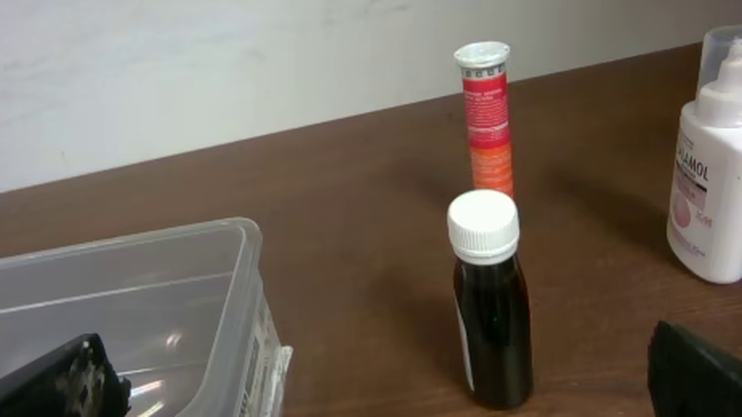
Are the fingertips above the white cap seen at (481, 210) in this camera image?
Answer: no
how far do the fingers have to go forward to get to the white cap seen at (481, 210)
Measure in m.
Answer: 0.123
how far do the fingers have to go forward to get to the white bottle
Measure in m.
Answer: 0.176
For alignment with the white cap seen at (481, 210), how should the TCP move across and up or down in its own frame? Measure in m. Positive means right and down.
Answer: +0.052, +0.036
